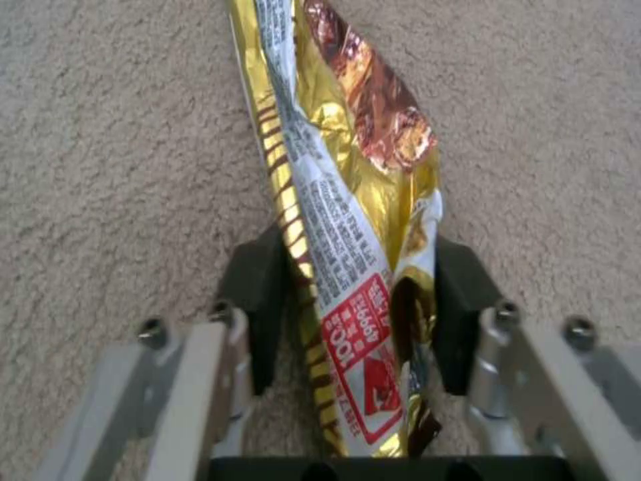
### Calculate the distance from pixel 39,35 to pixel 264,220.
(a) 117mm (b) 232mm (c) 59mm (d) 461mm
(a)

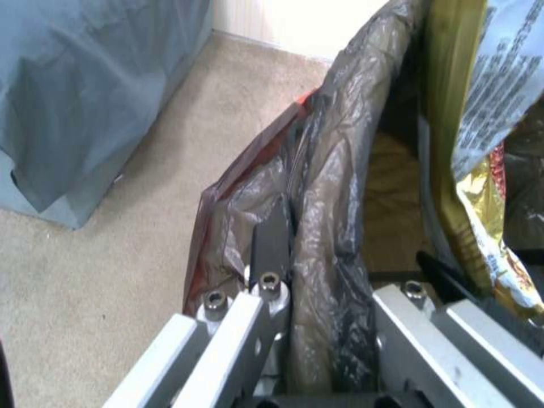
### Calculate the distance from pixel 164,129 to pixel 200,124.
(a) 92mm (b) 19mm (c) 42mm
(a)

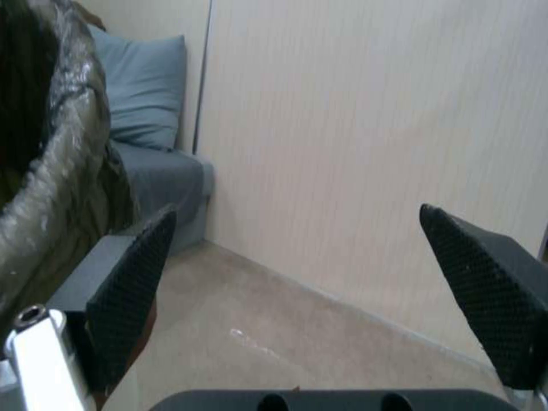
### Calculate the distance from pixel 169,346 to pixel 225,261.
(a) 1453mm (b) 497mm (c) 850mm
(b)

